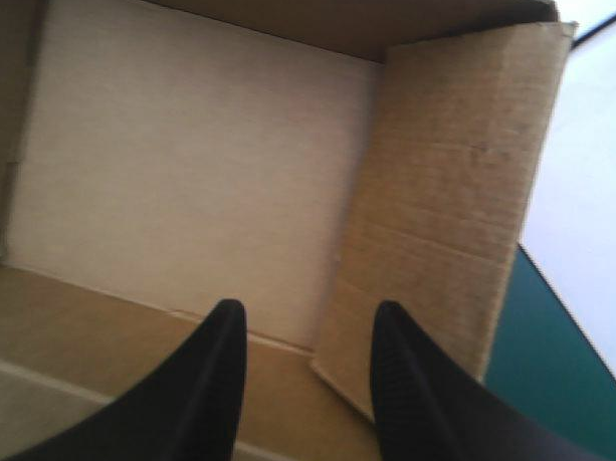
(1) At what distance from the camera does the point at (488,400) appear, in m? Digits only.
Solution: 0.080
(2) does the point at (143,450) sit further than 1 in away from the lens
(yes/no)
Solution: yes
